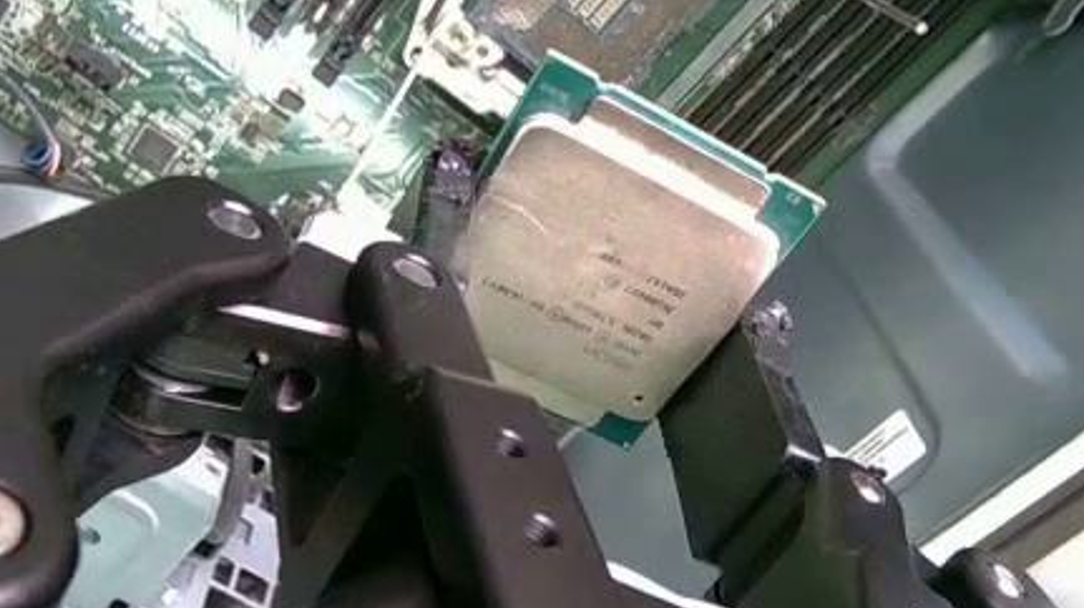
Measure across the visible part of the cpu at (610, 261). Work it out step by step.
Physical size ≈ 4.4 cm
Opposite edges: (476, 186), (729, 327)
Size in the image = √((729 - 476)² + (327 - 186)²) = 290 px
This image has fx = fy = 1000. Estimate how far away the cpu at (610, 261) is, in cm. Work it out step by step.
Depth = focal length × physical size / size in the image = 1000 × 4.4 / 290 = 15.2 cm
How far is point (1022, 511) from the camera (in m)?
0.181
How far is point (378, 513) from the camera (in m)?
0.094
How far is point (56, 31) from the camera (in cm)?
28.0
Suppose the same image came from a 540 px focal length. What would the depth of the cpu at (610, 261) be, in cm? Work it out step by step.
Depth = focal length × physical size / size in the image = 540 × 4.4 / 290 = 8.2 cm
